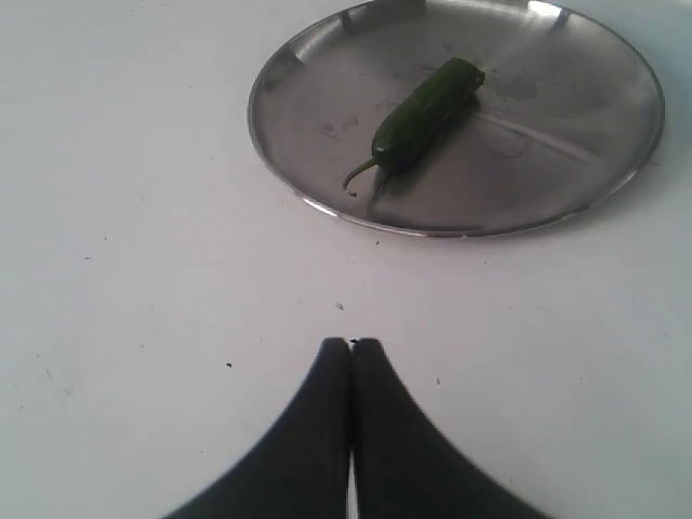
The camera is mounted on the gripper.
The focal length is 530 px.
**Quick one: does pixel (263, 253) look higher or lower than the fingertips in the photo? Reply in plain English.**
In the photo, pixel (263, 253) appears higher than the fingertips.

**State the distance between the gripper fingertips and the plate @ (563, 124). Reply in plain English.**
Distance from the claw tips to the plate @ (563, 124) is estimated at 28.1 cm.

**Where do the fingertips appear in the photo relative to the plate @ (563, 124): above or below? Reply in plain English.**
The fingertips appear below the plate @ (563, 124) in the photo.

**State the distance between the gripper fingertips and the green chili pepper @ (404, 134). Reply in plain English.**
Distance from the claw tips to the green chili pepper @ (404, 134) is estimated at 22.2 cm.

